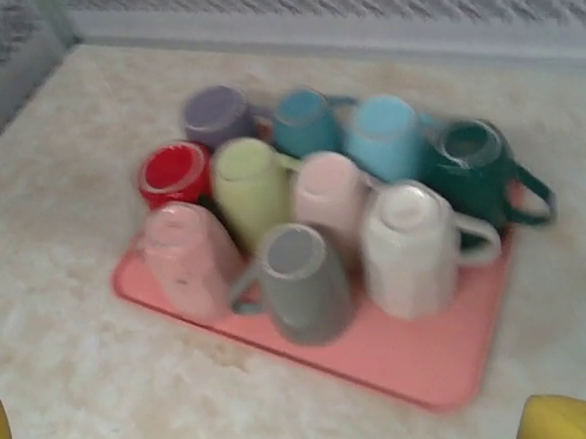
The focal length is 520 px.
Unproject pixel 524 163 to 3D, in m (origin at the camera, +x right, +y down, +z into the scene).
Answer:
(0.238, -0.058, 0.550)

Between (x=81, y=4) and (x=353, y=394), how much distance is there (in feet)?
2.570

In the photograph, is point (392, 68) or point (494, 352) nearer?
point (494, 352)

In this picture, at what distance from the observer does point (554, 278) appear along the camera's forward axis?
471 mm

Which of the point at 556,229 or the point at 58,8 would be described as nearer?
the point at 556,229

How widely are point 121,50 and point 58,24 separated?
157mm

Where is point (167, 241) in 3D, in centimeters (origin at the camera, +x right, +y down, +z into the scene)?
(-10.7, 1.9, 43.7)

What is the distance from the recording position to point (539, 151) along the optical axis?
1.820 ft

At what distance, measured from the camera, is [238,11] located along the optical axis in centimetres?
76.0

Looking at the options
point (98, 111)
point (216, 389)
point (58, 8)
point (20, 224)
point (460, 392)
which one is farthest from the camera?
point (58, 8)

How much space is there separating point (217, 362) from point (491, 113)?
0.405 metres

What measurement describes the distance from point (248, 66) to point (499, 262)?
442 mm

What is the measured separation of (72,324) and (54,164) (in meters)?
0.267

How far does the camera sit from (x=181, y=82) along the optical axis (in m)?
0.753

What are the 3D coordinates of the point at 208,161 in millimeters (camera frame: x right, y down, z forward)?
(-87, -59, 529)

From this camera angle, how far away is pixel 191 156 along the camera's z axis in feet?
1.731

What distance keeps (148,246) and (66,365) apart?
0.183 meters

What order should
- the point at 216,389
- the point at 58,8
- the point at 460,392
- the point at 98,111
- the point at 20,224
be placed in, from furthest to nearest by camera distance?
the point at 58,8 > the point at 98,111 > the point at 20,224 > the point at 216,389 > the point at 460,392

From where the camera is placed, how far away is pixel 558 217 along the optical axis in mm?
506

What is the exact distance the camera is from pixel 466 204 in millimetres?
444

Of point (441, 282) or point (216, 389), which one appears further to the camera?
point (216, 389)

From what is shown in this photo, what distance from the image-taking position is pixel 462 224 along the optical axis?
43.1 centimetres

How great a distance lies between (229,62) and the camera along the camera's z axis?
75.7 cm
